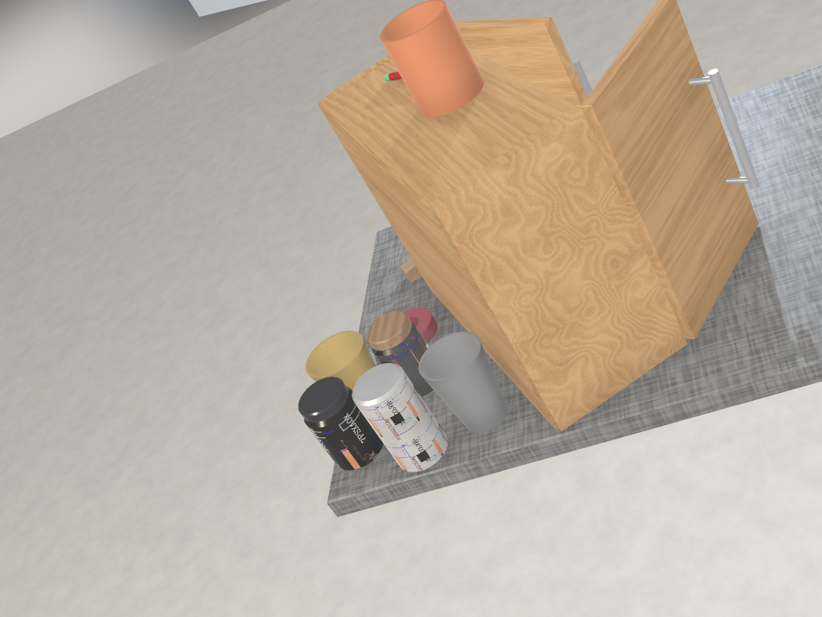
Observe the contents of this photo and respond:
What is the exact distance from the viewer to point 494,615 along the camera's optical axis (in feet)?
6.980

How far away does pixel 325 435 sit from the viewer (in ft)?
4.195

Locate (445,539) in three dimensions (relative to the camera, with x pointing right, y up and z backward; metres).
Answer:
(0.075, -0.498, -2.342)

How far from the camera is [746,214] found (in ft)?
4.201

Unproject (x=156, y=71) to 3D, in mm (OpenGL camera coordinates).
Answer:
(-1428, 1334, -6106)

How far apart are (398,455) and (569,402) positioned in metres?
0.207

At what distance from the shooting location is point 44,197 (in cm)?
536.8

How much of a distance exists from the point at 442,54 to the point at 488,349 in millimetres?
376

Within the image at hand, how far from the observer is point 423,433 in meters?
1.232

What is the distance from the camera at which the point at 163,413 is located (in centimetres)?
328.9

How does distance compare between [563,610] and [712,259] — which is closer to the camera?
[712,259]

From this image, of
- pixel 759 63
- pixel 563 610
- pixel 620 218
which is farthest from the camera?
pixel 759 63

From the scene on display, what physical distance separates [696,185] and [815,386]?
114.3cm

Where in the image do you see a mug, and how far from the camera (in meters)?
(432,59), 1.137 meters

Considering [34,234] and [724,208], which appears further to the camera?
[34,234]

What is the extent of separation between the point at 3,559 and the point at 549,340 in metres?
2.451

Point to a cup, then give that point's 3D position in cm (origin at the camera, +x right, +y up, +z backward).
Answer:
(467, 386), at (6.3, -8.6, -120.8)

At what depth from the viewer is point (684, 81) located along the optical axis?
116.2cm

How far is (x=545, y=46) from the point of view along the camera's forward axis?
126.1 centimetres
